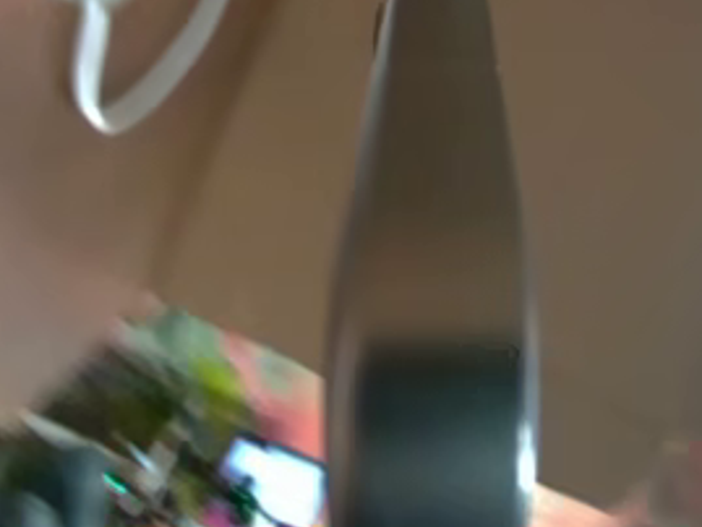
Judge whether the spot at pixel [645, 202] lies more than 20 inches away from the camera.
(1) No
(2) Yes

2

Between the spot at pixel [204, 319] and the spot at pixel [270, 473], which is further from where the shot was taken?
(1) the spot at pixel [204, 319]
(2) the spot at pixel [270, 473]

2

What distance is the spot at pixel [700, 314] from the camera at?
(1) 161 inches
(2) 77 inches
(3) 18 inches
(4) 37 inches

4

